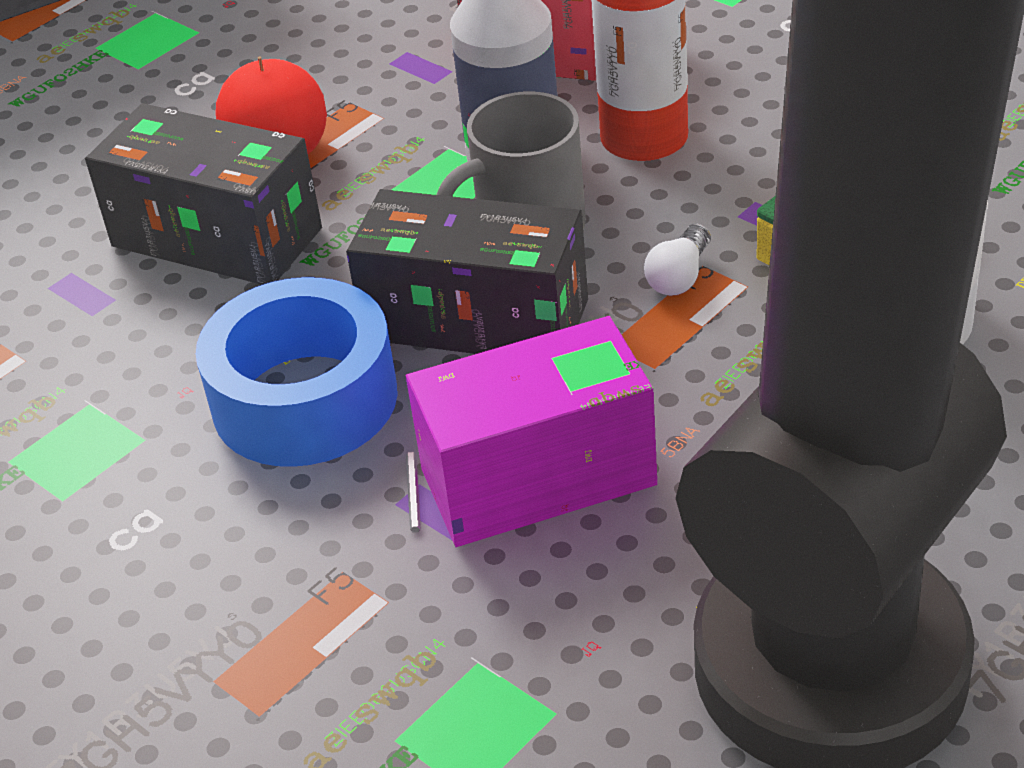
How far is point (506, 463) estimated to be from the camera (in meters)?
0.923

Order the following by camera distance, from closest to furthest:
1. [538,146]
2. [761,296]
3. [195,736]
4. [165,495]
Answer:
[195,736]
[165,495]
[761,296]
[538,146]

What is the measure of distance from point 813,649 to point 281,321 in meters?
0.402

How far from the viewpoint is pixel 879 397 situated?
0.690 metres

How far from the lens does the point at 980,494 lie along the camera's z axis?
37.35 inches

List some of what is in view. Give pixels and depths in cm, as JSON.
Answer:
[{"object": "bulb", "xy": [676, 261], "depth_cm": 106.6}]

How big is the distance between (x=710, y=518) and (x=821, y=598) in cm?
5.8

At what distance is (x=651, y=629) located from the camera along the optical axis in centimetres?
90.1

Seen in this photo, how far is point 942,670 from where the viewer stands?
82.4 cm

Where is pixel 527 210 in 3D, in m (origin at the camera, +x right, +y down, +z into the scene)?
(0.009, -0.102, 1.048)

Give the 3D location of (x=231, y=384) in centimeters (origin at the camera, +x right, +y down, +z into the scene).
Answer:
(-15.6, 0.0, 99.1)

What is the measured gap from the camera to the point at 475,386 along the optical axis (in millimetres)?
935

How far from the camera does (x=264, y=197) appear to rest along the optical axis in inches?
43.00

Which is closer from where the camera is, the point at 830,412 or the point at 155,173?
the point at 830,412

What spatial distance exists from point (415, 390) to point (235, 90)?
342 mm

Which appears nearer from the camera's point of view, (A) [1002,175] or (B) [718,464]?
(B) [718,464]

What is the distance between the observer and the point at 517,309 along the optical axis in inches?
40.53

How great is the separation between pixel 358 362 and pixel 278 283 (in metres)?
0.091
